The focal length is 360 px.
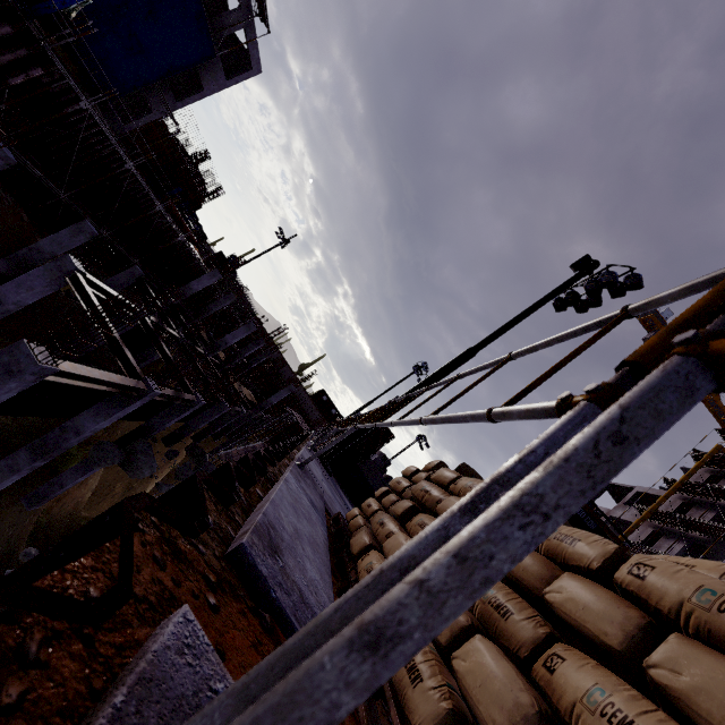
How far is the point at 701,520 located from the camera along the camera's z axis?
27.3 m

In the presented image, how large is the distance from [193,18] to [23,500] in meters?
26.2

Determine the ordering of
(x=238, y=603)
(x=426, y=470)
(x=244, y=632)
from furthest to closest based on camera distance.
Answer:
(x=426, y=470), (x=238, y=603), (x=244, y=632)

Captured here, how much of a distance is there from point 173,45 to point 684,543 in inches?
1949

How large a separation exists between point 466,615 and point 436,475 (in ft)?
4.80

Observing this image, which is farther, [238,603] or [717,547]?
[717,547]

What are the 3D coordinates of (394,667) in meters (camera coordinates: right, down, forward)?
(0.03, 0.25, 0.29)

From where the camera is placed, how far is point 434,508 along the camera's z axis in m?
2.45

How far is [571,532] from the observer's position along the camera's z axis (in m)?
1.55

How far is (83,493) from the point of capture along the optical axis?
2352 cm

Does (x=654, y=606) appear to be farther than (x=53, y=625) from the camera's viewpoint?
Yes

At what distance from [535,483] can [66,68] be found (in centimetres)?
2506

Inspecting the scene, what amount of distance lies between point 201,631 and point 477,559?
2.19 feet

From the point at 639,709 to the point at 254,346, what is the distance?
33.1 meters

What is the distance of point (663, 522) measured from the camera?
103 ft

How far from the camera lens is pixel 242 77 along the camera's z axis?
27.3 meters

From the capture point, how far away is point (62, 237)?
17141 millimetres

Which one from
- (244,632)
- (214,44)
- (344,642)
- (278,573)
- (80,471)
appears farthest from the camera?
(214,44)

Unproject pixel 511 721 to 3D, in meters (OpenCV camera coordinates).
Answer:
(0.40, 0.97, 0.98)

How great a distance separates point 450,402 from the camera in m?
1.53

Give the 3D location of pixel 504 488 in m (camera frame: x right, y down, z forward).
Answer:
(0.19, 0.17, 0.50)

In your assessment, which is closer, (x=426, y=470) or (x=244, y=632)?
(x=244, y=632)

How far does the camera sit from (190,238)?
3356 cm
